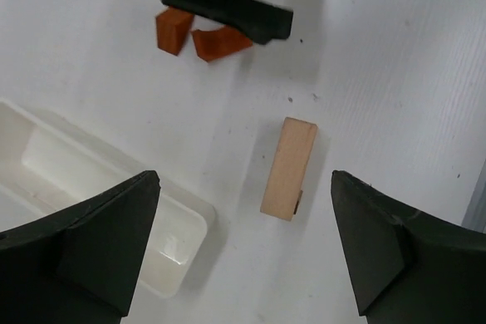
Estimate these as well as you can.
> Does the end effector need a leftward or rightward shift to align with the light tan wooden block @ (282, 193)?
Right
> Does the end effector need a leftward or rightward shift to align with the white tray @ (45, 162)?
Left
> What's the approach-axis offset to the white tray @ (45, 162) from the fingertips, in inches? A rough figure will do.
7 in
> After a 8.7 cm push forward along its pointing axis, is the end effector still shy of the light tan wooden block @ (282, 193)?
Nope
